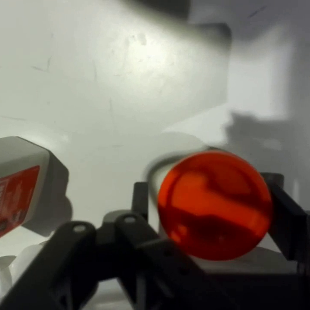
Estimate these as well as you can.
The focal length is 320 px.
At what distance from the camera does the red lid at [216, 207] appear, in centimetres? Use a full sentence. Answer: In this image, the depth of the red lid at [216, 207] is roughly 14.4 centimetres.
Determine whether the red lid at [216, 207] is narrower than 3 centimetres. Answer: no
